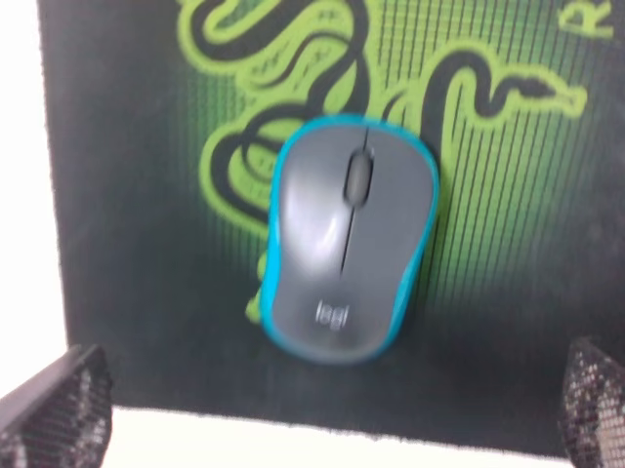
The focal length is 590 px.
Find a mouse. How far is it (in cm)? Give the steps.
Pixel: (354, 194)
Edges: (330, 363), (365, 117)
Apparent size = √((365 − 330)² + (363 − 117)²) = 248 px
Real size ≈ 8.9 cm
Distance = focal length × real size ÷ apparent size = 590 × 8.9 ÷ 248 = 21.2 cm
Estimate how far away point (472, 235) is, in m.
0.229
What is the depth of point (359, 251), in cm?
19.9
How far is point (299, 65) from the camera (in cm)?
21.0
